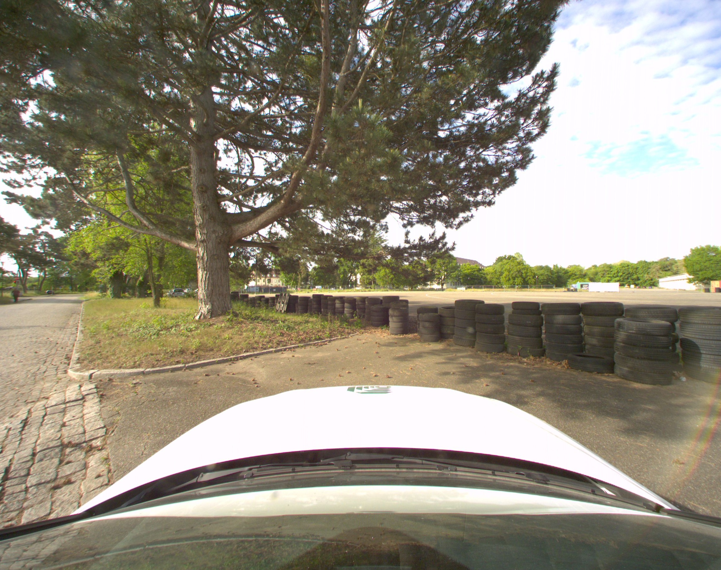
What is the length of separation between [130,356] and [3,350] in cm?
513

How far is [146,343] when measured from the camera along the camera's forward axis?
5632 mm

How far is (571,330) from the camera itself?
208 inches

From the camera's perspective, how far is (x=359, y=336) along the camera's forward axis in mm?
8170

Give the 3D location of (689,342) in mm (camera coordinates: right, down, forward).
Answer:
(5110, 913, 4259)

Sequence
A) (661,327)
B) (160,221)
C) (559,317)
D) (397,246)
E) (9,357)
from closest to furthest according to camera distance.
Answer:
(661,327)
(559,317)
(9,357)
(397,246)
(160,221)

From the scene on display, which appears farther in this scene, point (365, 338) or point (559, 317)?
point (365, 338)

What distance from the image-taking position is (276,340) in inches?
270

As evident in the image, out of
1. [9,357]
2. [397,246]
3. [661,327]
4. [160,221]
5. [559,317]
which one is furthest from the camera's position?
[160,221]

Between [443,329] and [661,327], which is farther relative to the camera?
[443,329]

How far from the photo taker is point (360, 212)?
15.7ft

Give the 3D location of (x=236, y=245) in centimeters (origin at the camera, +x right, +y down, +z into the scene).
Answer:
(-456, -132, 954)

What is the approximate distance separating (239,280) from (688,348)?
1752 cm

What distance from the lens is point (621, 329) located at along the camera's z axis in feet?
14.1

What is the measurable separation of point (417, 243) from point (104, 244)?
1769 cm

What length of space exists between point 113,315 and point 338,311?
11212 millimetres

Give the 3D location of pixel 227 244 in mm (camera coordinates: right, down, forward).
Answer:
(-4676, -1288, 9122)

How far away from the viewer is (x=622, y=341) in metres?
4.26

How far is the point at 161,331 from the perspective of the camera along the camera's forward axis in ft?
25.2

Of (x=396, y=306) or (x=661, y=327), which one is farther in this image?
(x=396, y=306)

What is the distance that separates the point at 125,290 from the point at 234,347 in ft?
136

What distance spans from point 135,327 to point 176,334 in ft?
11.8

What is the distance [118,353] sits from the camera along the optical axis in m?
5.59
